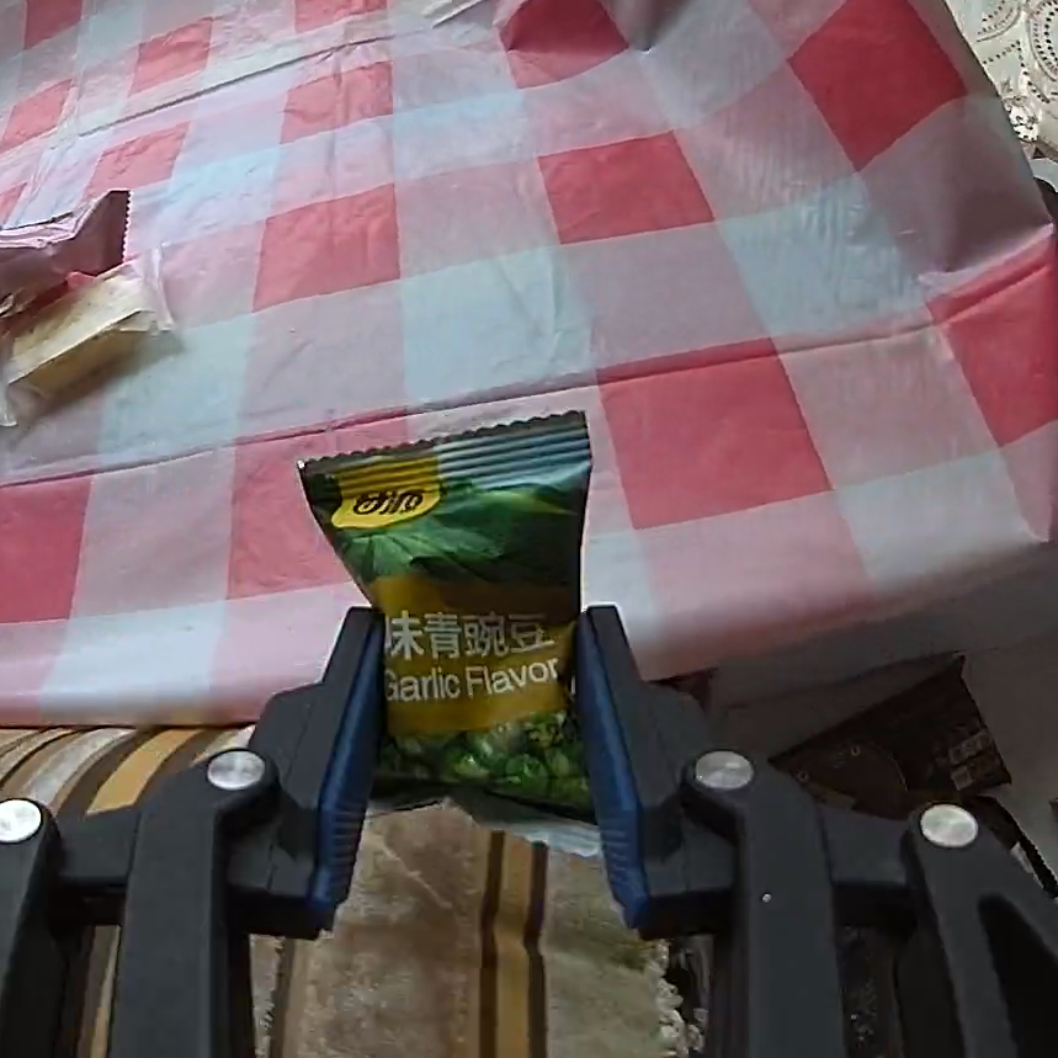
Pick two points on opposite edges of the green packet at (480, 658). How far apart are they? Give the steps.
True span ≈ 5.5 cm
Edge pixels: (442, 439), (505, 796)
Span in the image = √((505 - 442)² + (796 - 439)²) = 363 px
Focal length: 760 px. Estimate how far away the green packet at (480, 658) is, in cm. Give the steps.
Depth = focal length · true span / span in the image = 760 · 5.5 / 363 = 11.5 cm
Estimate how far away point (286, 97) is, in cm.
35.0
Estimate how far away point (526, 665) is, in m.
0.107
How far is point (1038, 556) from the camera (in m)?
0.169
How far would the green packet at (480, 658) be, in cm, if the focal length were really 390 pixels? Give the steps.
Depth = focal length · true span / span in the image = 390 · 5.5 / 363 = 5.9 cm
